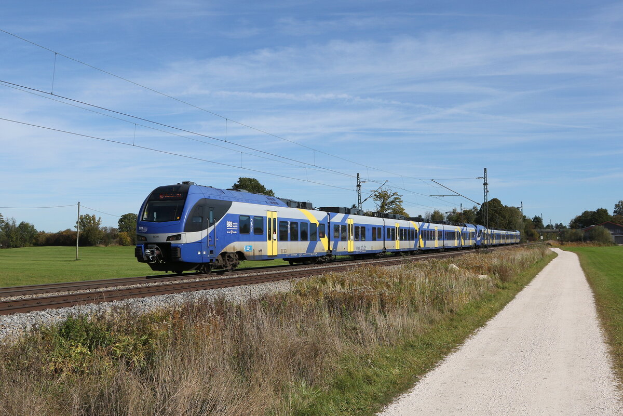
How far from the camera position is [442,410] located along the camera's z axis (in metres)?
5.84

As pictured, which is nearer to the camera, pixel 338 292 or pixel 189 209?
pixel 338 292

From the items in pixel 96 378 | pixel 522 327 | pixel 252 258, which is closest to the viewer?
pixel 96 378

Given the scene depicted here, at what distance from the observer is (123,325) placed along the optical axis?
7625 millimetres

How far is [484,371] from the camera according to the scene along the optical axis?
7.55 metres

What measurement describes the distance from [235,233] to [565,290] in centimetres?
1391

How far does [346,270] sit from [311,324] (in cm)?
1131

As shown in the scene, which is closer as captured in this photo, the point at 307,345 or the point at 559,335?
the point at 307,345

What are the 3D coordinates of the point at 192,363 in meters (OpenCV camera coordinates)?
(-1.51, 1.96, 6.21)

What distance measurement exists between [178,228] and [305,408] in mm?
14270

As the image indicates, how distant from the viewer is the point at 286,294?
41.9ft

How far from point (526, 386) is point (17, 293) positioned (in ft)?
48.4

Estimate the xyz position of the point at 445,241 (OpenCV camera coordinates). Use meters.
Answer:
(15.54, 3.85, 56.97)

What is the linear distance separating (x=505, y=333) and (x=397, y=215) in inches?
1364

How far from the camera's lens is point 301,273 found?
22.2 meters

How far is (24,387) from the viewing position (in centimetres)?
533

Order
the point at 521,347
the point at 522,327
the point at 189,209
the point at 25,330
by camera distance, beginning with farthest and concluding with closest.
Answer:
the point at 189,209
the point at 522,327
the point at 521,347
the point at 25,330

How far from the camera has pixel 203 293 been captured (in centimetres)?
1435

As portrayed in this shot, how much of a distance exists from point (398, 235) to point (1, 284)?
99.8 ft

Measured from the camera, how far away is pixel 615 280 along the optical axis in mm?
24328

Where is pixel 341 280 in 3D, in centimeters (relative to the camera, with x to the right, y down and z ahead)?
(94, 228, 1555)

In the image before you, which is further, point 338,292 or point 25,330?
point 338,292

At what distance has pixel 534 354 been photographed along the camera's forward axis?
8680 millimetres
